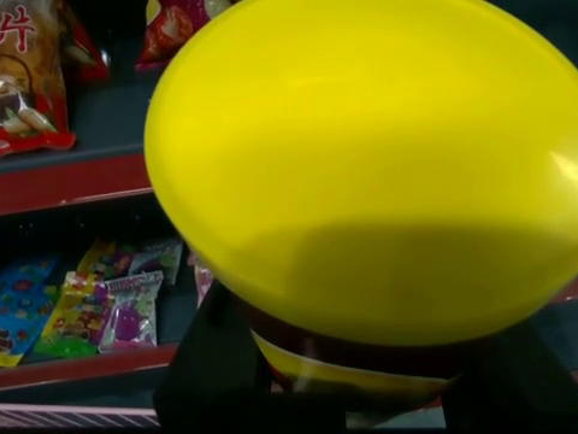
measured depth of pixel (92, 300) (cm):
75.5
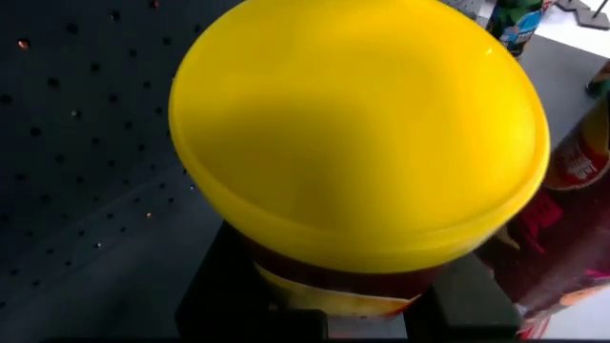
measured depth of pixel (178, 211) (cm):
32.4
